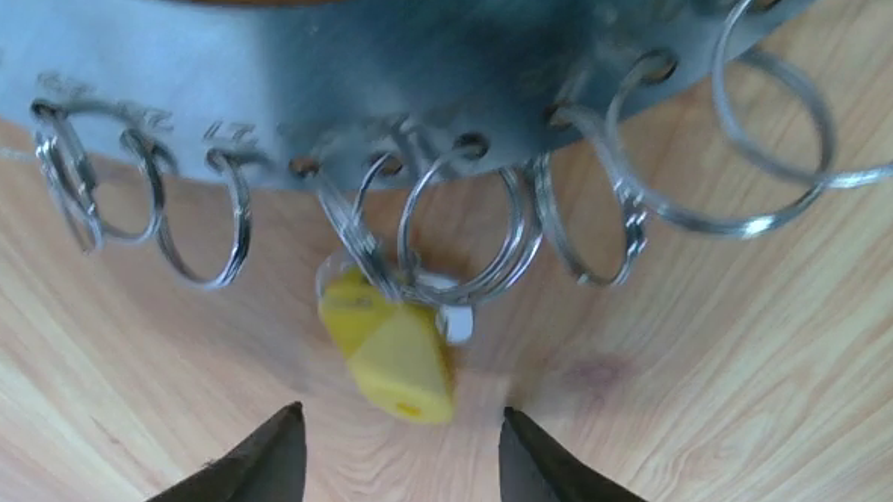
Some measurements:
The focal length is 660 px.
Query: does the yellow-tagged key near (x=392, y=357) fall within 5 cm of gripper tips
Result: yes
